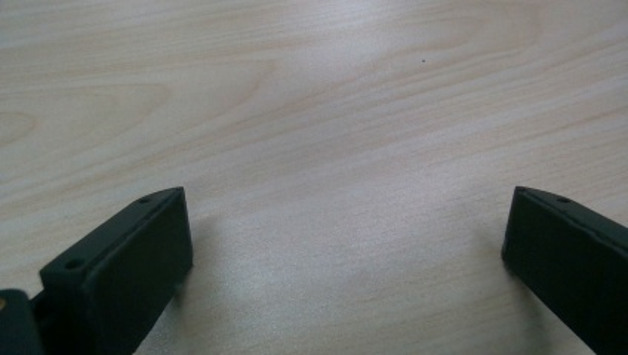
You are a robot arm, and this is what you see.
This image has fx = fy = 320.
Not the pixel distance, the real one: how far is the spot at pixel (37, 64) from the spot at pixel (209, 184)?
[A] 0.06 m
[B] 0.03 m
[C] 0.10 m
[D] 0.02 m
[C]

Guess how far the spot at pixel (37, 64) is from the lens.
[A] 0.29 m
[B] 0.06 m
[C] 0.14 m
[C]

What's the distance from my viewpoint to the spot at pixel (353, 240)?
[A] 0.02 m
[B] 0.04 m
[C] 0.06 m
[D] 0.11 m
[D]

